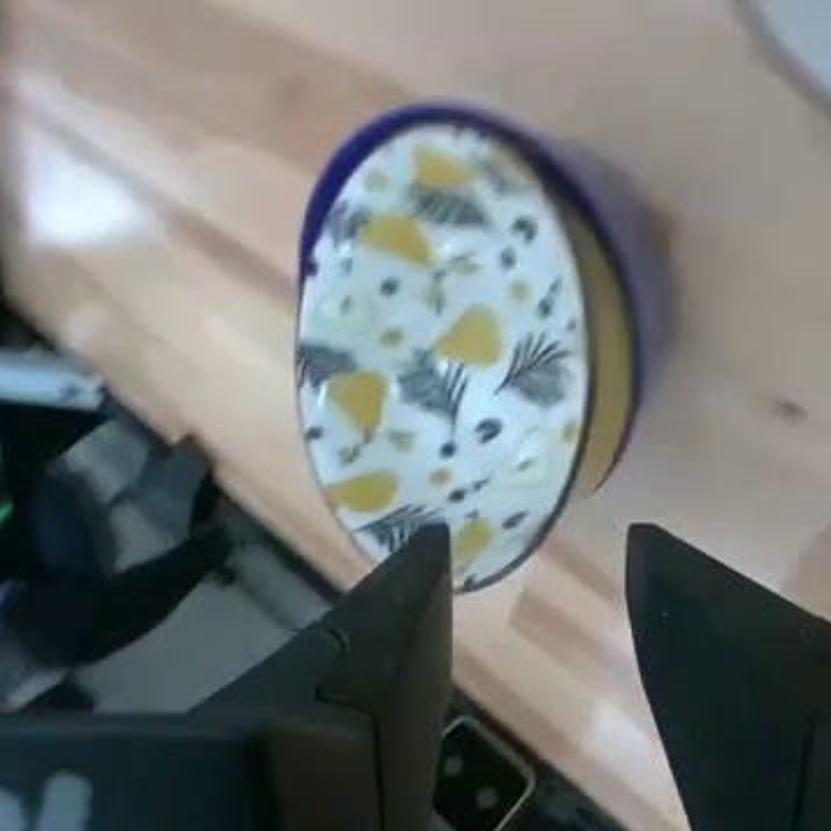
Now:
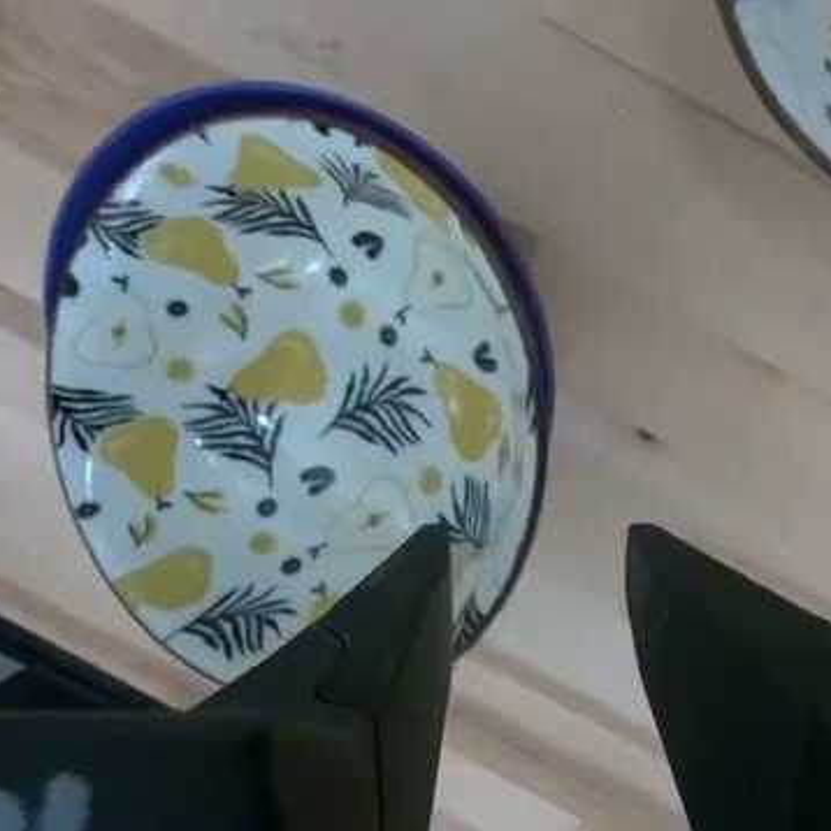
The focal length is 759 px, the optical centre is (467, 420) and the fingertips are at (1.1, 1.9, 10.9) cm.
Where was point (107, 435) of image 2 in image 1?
[335, 380]
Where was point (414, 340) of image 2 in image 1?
[562, 311]
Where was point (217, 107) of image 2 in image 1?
[399, 124]
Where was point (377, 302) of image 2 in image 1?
[536, 280]
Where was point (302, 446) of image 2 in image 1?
[480, 401]
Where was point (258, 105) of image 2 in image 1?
[422, 121]
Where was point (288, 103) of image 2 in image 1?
[441, 115]
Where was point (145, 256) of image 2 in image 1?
[363, 244]
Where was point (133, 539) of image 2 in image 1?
[342, 459]
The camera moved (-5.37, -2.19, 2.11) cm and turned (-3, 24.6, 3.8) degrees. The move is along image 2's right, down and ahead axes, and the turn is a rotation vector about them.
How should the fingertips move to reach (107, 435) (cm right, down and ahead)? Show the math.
Same point in image 1: (335, 380)
Lens distortion: small
With the camera's turn undone = (335, 380) rotated by (3, -24.6, -3.8) degrees = (-60, 351)
Parallax in x = -60 - 107 = -167 px
Pixels from centre = -60 - 467 = -527 px
Depth = (focal length * move right - pixels from centre * move ahead) / parallax = (759 * (-5.37) - (-527) * 2.11) / (-167) = (-4075.83 - (-1111.97)) / (-167) = -2963.86 / (-167) = 17.7 cm
Right of the camera = (x - centre x) * depth / focal length = (107 - 467) * 17.7 / 759 = -8.4 cm
Down from the camera = (y - centre y) * depth / focal length = (435 - 420) * 17.7 / 759 = 0.3 cm
From the fingertips = (right, down, depth) - fingertips = (-8.4, 0.3, 17.7) - (1.1, 1.9, 10.9) = (-9.5, -1.6, 6.8) cm
If I closed now, would that point be between the fingertips? no
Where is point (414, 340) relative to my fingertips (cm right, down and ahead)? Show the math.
Same point in image 1: (562, 311)
Lens distortion: small
With the camera's turn undone = (562, 311) rotated by (3, -24.6, -3.8) degrees = (218, 269)
Parallax in x = 218 - 414 = -196 px
Pixels from centre = 218 - 467 = -249 px
Depth = (focal length * move right - pixels from centre * move ahead) / parallax = (759 * (-5.37) - (-249) * 2.11) / (-196) = (-4075.83 - (-525.39)) / (-196) = -3550.44 / (-196) = 18.1 cm
Right of the camera = (x - centre x) * depth / focal length = (414 - 467) * 18.1 / 759 = -1.3 cm
Down from the camera = (y - centre y) * depth / focal length = (340 - 420) * 18.1 / 759 = -1.9 cm
From the fingertips = (right, down, depth) - fingertips = (-1.3, -1.9, 18.1) - (1.1, 1.9, 10.9) = (-2.4, -3.8, 7.2) cm
If I closed now, would that point be between the fingertips? no
